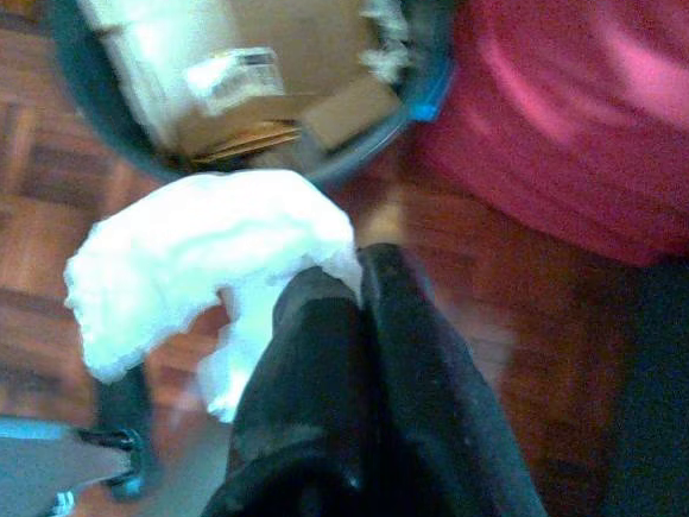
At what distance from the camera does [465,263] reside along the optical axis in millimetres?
633

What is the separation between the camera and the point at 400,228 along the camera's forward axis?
0.635 metres

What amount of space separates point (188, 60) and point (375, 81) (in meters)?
0.184

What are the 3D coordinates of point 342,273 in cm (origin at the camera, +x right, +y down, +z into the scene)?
(0.0, 0.3, 8.0)

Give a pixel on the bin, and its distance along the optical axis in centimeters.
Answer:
(92, 95), 36.0 centimeters

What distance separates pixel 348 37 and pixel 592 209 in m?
0.283

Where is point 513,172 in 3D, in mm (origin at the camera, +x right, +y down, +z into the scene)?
(165, -83, 468)

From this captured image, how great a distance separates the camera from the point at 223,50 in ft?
1.494

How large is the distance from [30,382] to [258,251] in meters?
0.686

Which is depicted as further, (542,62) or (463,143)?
(463,143)

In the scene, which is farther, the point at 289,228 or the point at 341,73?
the point at 341,73

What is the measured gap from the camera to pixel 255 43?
45.4 cm

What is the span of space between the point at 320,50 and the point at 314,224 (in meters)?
0.407

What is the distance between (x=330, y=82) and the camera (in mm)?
451

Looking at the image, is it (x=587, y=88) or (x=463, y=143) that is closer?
(x=587, y=88)

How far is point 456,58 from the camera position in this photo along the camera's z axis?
0.399 m

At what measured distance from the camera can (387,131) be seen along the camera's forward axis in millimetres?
364

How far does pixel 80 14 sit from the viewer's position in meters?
0.365
